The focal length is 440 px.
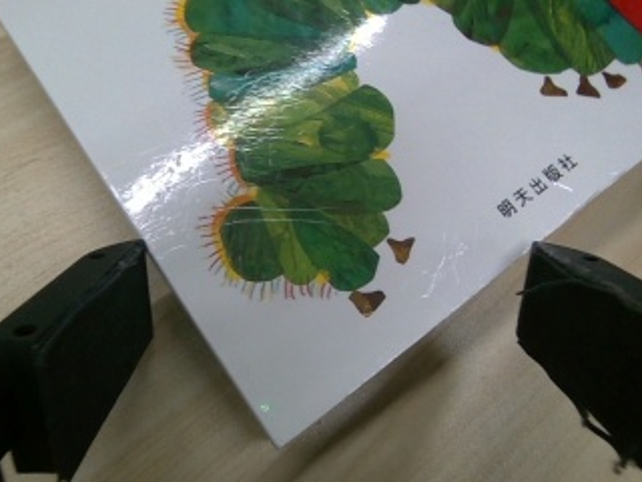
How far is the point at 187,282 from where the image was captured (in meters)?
0.09

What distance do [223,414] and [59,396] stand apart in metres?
0.05

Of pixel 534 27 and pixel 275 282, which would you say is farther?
pixel 534 27

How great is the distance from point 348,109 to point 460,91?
1.14 inches

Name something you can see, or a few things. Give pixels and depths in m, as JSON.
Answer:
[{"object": "book", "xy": [326, 201], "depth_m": 0.094}]

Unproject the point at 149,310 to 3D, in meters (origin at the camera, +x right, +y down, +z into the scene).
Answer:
(-0.034, 0.014, 0.085)

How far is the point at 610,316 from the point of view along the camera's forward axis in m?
0.07

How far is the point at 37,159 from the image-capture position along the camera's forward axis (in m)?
0.11

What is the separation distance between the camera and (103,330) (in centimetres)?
7.0

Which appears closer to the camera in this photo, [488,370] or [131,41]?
[131,41]

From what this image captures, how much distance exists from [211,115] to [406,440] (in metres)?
0.09

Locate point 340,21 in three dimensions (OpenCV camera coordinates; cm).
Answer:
(0.5, -5.5, 10.9)

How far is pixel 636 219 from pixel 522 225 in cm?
7.2

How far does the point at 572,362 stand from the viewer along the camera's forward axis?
79 mm

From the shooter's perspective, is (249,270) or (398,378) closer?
(249,270)

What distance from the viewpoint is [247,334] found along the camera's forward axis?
8.4 centimetres

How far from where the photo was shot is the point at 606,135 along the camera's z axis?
0.11 m

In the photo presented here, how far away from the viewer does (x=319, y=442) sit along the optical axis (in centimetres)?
10.2
